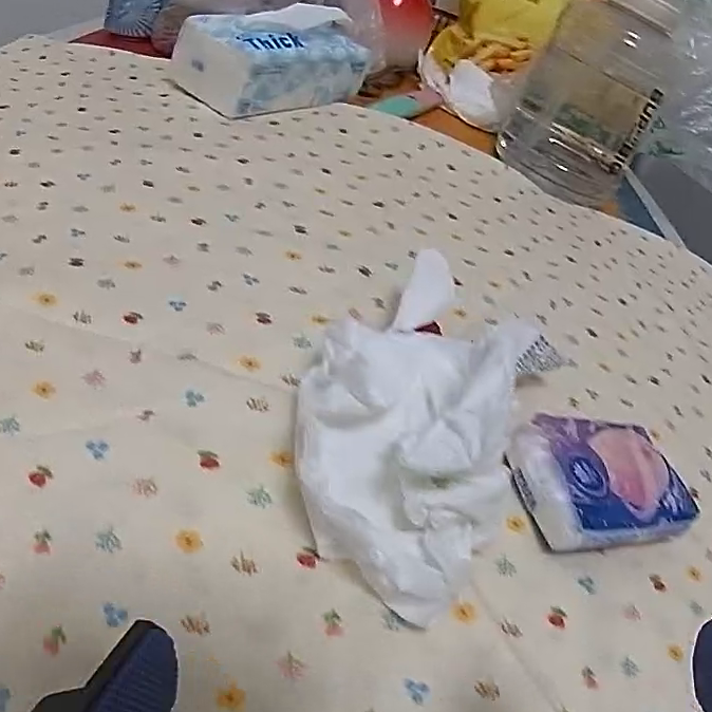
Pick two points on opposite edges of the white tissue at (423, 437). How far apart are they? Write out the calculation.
Physical size ≈ 8.1 cm
Opposite edges: (309, 370), (508, 487)
Apparent size = √((508 - 309)² + (487 - 370)²) = 231 px
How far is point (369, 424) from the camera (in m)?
0.22
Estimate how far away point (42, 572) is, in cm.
15.7
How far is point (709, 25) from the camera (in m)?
0.50
